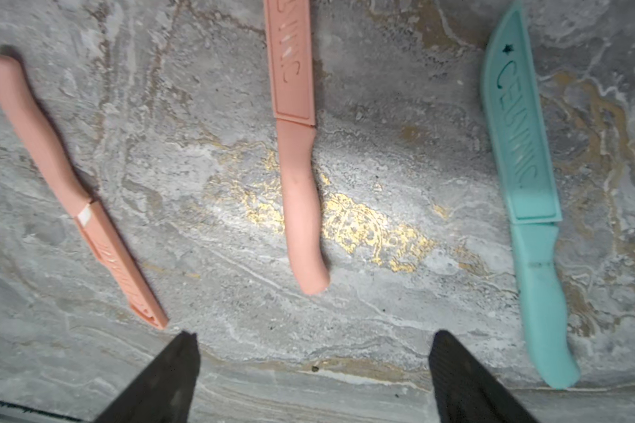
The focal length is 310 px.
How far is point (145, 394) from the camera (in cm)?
6.7
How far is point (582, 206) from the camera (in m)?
0.139
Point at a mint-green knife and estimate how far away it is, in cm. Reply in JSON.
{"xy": [510, 99], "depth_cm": 12.6}
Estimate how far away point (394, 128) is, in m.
0.143
